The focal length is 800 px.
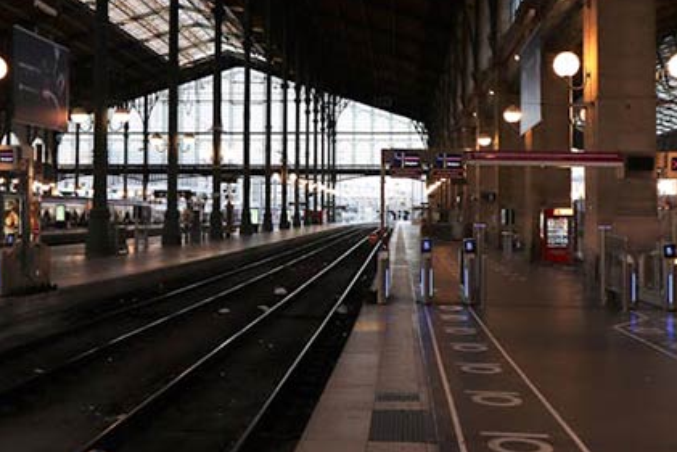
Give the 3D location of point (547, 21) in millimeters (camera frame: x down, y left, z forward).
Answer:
(-6156, -6302, 23972)

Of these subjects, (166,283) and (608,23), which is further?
(166,283)

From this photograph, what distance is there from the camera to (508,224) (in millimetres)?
32531

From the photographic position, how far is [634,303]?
14.7 m

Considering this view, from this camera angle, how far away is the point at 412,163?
52.9 feet

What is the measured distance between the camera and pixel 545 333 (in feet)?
38.0

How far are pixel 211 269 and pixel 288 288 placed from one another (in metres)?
5.14

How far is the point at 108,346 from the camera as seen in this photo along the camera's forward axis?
1201 centimetres

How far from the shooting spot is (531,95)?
73.7 ft

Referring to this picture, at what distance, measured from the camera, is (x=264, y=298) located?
19.7 metres

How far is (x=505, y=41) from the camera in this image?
100.0 ft

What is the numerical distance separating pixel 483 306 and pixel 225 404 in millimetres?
7104

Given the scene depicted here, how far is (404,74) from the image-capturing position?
66.5m

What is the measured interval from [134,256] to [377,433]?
21562mm

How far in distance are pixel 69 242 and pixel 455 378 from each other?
116 feet

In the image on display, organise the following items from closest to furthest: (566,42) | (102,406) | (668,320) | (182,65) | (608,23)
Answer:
(102,406) → (668,320) → (608,23) → (566,42) → (182,65)

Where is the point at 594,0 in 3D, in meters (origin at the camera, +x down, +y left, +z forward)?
(-4.96, -5.63, 17.50)

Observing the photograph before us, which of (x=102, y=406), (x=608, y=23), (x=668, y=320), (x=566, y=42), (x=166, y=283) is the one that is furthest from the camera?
(x=566, y=42)

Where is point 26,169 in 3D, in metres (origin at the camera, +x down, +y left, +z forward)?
(-1.06, 5.86, 15.07)

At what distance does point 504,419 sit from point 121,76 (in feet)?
201

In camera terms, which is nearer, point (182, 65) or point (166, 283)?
point (166, 283)

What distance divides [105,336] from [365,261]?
20435 mm

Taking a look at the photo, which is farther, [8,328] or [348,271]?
[348,271]
